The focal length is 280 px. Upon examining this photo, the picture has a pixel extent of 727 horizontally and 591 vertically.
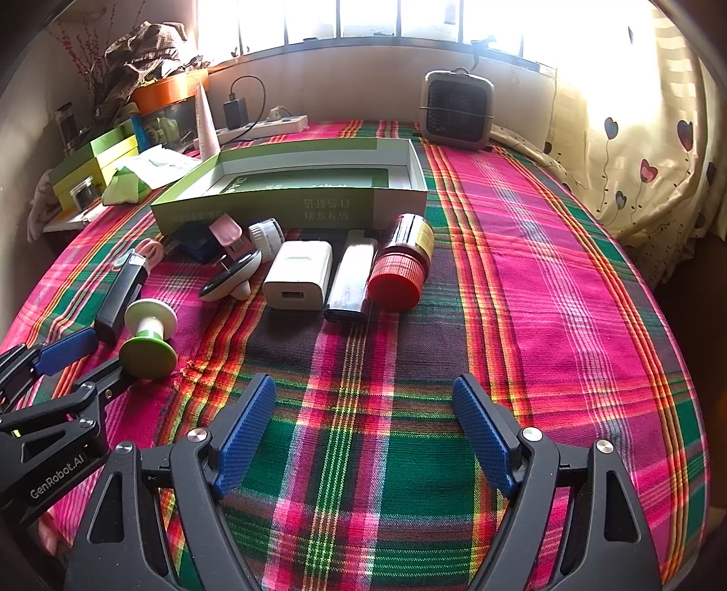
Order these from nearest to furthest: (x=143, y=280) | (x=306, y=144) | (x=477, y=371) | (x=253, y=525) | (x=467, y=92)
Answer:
(x=253, y=525), (x=477, y=371), (x=143, y=280), (x=306, y=144), (x=467, y=92)

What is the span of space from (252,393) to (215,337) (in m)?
0.06

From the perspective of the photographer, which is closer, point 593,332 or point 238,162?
point 593,332

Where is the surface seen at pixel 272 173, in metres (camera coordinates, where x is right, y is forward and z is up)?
(-0.105, 0.293, 0.156)

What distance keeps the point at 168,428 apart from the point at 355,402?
0.306ft

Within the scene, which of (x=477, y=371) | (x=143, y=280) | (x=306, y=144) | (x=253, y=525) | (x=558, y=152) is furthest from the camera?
(x=558, y=152)

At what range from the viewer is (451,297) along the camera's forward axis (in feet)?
0.52

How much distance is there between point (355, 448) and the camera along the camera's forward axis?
10.2 centimetres

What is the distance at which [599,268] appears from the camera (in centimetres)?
18.1

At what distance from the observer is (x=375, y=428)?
108mm

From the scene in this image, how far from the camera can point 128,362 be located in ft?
0.34

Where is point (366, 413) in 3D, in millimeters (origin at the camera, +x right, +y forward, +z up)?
(2, 113, -46)

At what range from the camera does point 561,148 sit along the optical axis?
42.8 centimetres

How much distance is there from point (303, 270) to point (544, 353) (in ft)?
0.46

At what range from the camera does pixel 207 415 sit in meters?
0.11

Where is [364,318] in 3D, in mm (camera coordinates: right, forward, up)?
(2, 142, -7)

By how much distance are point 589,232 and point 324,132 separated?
0.46 m

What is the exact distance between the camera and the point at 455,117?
0.35m

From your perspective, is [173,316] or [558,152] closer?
[173,316]

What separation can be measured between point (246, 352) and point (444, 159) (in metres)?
0.35

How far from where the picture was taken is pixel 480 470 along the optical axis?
9.3 centimetres

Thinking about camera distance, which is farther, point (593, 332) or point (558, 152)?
point (558, 152)

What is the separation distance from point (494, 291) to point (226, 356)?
161mm
